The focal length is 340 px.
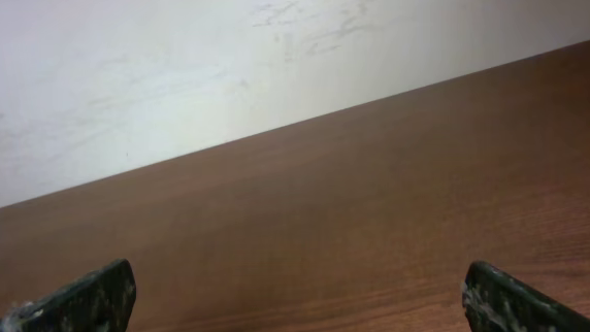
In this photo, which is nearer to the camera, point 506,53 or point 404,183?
point 404,183

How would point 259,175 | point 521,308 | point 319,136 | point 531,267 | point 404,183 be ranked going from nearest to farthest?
point 521,308
point 531,267
point 404,183
point 259,175
point 319,136

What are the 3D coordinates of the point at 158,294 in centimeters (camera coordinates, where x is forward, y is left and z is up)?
(35.4, 14.4, -13.5)

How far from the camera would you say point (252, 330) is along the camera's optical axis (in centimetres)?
28.5

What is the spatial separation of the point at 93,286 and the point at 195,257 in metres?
0.325

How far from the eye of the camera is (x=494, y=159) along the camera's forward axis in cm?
37.7

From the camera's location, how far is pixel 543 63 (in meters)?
0.543

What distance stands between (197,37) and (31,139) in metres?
0.384

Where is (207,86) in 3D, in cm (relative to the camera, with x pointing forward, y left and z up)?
(58.9, 15.3, 14.1)

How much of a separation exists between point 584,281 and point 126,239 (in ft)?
1.623

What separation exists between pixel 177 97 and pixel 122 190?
194 mm

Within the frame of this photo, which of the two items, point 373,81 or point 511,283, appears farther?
point 373,81

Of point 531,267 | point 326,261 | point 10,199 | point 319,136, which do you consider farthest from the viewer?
point 10,199

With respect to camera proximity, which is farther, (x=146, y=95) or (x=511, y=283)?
(x=146, y=95)

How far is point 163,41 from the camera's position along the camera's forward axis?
550 millimetres

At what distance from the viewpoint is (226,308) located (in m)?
0.312

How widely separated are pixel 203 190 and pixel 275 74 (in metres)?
0.233

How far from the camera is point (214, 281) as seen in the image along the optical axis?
34.6cm

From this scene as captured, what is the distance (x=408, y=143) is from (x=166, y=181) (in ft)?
1.312

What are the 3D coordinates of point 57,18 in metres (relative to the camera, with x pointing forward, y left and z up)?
(0.529, 0.379, 0.236)

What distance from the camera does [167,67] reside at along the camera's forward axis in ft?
1.876

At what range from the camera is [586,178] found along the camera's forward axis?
315 mm

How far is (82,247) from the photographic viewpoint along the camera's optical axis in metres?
0.479
